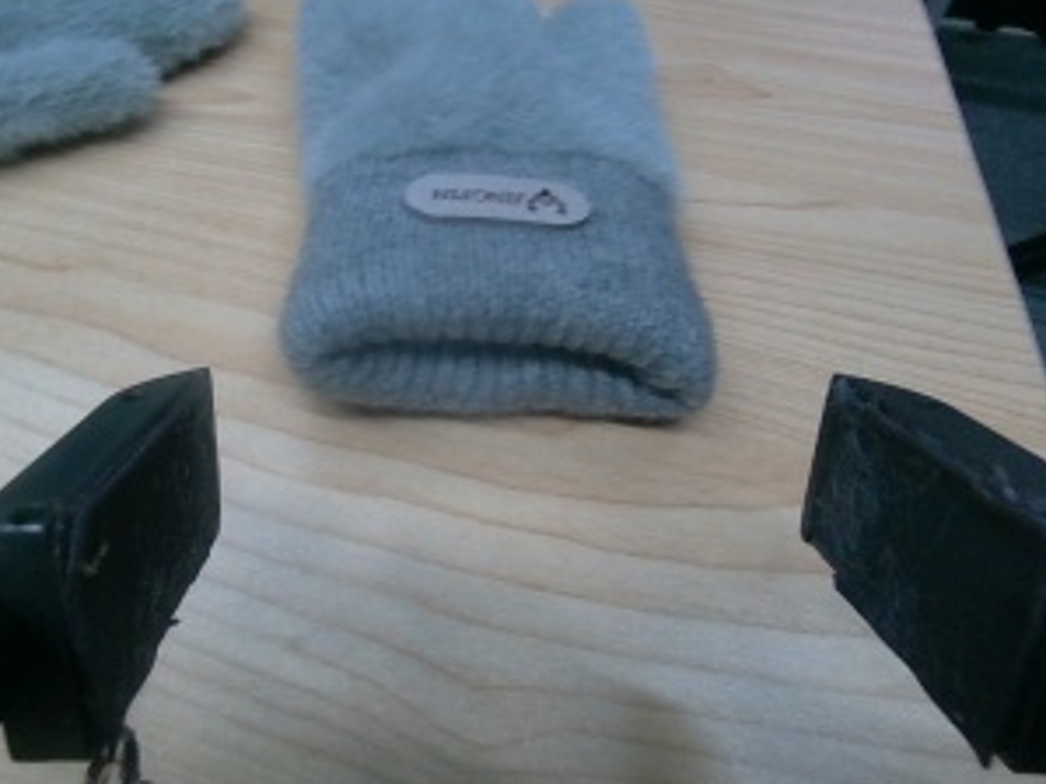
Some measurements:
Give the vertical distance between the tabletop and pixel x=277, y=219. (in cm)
0.0
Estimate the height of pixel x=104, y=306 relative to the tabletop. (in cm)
0.0
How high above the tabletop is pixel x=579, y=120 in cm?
3.0
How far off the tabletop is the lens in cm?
12.2
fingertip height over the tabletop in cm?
3.6
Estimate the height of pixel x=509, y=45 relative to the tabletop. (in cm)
3.7
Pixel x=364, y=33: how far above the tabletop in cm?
3.3
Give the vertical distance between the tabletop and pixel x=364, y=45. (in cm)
3.2
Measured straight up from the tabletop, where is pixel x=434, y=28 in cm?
3.8
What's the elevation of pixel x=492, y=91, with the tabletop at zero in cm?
3.4
